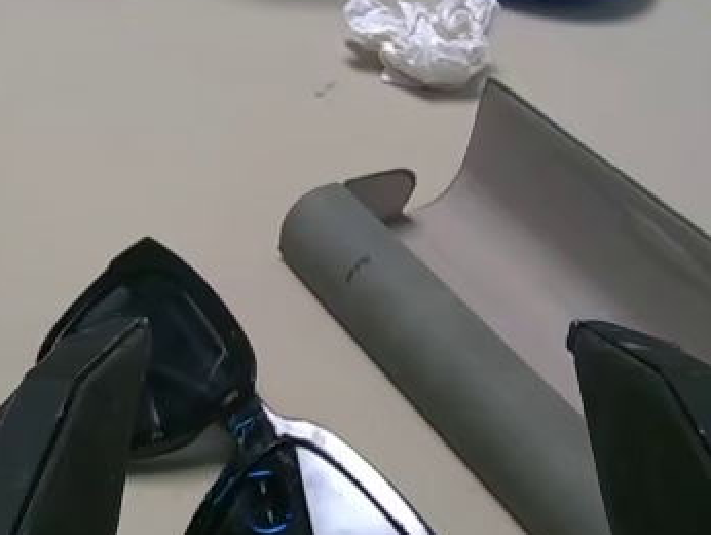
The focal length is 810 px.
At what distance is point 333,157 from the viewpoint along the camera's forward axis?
0.327 m

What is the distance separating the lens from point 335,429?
22.9 cm

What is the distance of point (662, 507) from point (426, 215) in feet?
0.713

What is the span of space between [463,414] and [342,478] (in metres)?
0.052

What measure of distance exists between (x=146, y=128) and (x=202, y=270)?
80mm

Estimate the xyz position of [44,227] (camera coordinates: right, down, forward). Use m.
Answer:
(-0.101, -0.013, 0.257)

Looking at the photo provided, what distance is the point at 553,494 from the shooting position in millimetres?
211

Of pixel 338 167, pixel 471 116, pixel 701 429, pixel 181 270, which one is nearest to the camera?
pixel 701 429

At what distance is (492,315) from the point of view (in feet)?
0.917

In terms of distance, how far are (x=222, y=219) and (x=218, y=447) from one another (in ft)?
0.307

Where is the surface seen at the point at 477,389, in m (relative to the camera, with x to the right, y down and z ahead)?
(0.033, 0.033, 0.227)

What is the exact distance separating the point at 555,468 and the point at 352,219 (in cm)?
9.8

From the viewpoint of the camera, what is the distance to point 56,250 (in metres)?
0.251

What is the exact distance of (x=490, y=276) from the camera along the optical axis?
0.294 m

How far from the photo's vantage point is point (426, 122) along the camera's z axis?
363 millimetres

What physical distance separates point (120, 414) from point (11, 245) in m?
0.162

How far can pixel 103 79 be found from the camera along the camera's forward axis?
327 mm

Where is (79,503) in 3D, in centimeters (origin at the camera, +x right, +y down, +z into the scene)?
(-3.2, 2.7, 9.2)

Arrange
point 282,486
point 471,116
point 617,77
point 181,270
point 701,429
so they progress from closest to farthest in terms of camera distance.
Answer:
1. point 701,429
2. point 282,486
3. point 181,270
4. point 471,116
5. point 617,77

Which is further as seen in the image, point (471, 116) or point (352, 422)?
point (471, 116)

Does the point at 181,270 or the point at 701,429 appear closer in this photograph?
the point at 701,429

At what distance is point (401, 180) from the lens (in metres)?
0.294

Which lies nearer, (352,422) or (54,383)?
(54,383)
